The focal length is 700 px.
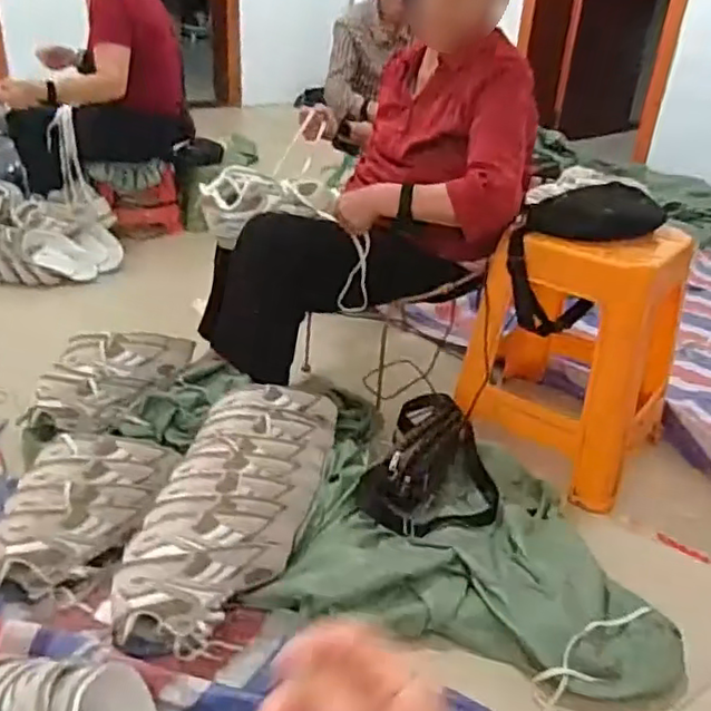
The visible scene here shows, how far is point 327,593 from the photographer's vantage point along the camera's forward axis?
1020 mm

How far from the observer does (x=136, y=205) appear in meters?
2.291

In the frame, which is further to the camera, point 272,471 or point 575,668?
point 272,471

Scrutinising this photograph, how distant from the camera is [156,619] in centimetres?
94.4

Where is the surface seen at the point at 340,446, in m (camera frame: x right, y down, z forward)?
(-0.028, 0.168, 1.294)

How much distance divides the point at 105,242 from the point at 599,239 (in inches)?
55.38

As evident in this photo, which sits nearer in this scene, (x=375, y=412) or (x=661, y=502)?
(x=661, y=502)

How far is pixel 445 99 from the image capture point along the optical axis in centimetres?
133.1

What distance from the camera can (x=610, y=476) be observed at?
129.3 centimetres

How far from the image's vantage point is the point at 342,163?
159.5 centimetres

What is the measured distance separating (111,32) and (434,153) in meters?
1.285

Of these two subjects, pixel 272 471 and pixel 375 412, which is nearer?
pixel 272 471

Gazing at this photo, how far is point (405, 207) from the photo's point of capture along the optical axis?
124.7 cm

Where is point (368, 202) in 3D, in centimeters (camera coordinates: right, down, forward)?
(2.3, -27.5, 125.2)

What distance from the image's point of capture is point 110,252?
203.8 cm

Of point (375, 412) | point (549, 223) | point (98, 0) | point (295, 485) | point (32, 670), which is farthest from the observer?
point (98, 0)

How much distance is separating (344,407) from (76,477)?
0.549m

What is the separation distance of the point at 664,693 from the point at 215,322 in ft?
3.197

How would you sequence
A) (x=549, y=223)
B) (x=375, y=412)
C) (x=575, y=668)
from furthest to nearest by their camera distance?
1. (x=375, y=412)
2. (x=549, y=223)
3. (x=575, y=668)

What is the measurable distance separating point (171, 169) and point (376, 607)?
1.744 m

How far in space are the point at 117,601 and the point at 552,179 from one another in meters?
1.716

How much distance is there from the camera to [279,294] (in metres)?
1.365

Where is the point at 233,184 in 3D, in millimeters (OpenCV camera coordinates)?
(-232, -326, 1331)
